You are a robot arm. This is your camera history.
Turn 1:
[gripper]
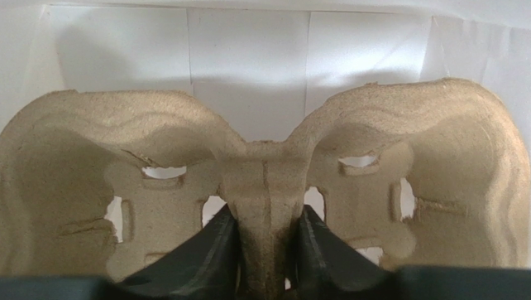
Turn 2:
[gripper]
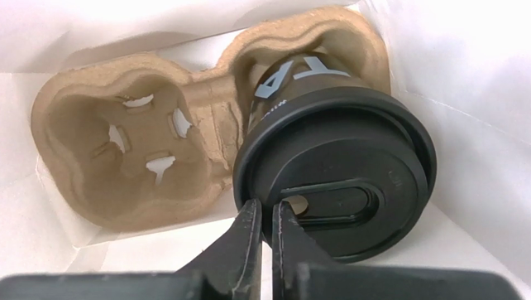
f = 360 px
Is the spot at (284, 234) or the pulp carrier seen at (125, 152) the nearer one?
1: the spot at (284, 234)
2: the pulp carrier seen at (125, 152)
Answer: 1: the spot at (284, 234)
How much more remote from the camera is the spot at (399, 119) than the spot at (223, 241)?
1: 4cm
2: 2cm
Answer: 1: 4cm
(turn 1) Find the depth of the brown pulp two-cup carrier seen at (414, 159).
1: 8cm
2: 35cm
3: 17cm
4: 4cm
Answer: 3: 17cm
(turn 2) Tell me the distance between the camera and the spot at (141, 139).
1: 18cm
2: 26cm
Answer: 2: 26cm
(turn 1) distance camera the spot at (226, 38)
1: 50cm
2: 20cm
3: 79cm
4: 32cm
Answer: 2: 20cm
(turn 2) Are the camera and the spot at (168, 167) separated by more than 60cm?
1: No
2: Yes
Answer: 1: No
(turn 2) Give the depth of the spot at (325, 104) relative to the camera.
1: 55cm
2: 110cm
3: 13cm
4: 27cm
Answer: 3: 13cm
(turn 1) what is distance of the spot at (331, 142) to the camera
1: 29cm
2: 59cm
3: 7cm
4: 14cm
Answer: 4: 14cm
